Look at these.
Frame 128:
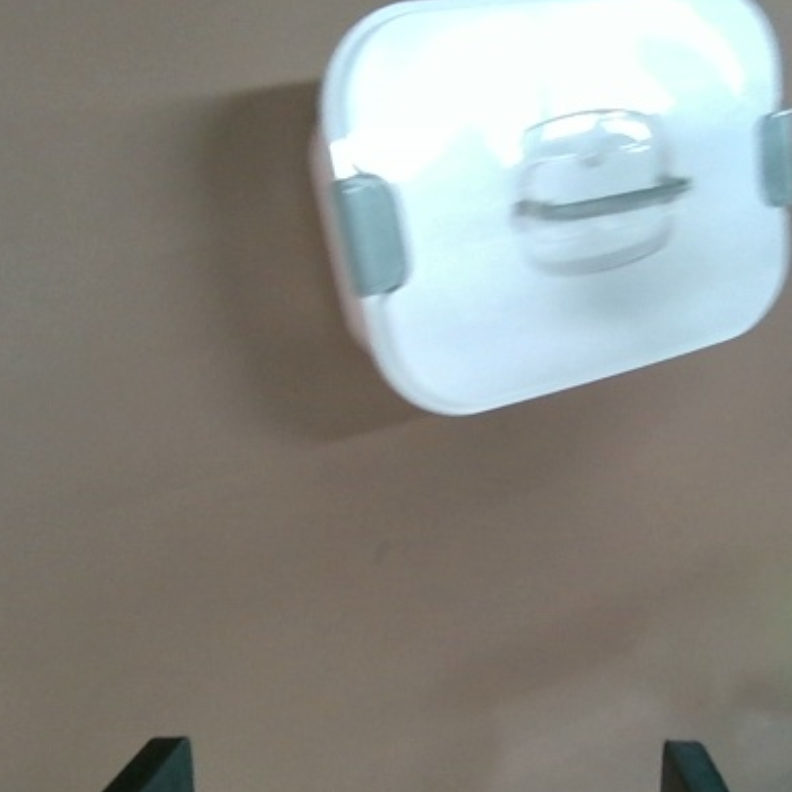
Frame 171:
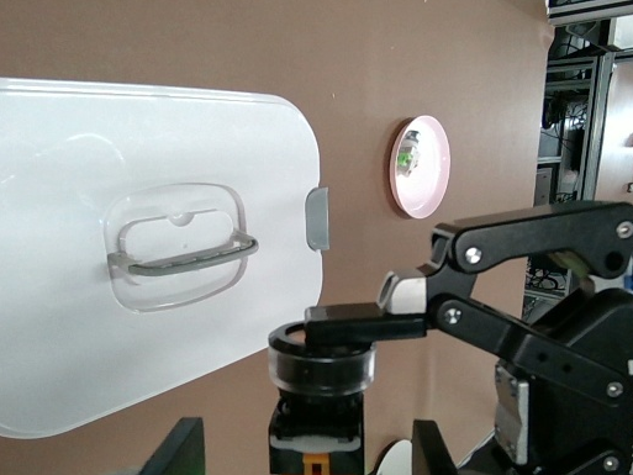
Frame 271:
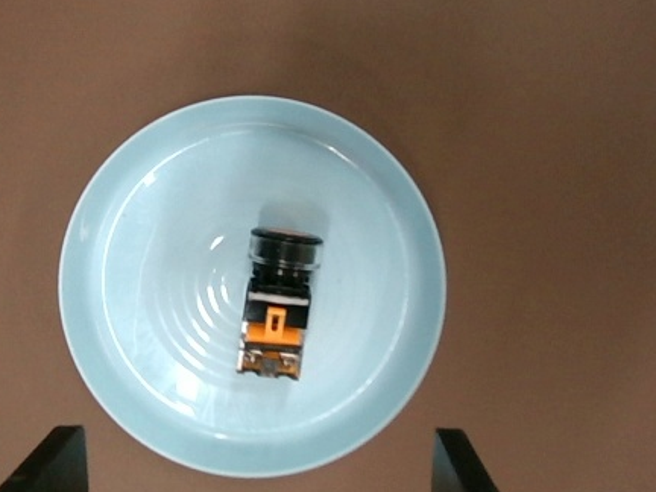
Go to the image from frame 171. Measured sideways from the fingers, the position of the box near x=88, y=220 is 162mm to the left.
